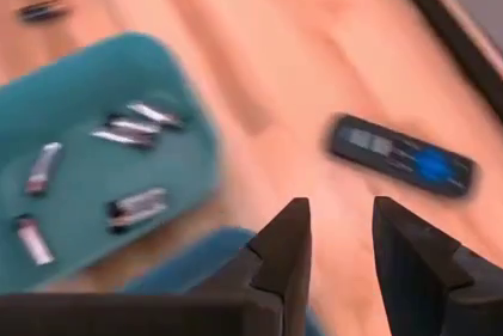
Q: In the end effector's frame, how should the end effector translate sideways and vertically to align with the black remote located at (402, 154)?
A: right by 7.7 cm / down by 6.8 cm
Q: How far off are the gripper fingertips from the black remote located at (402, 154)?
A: about 24.9 cm
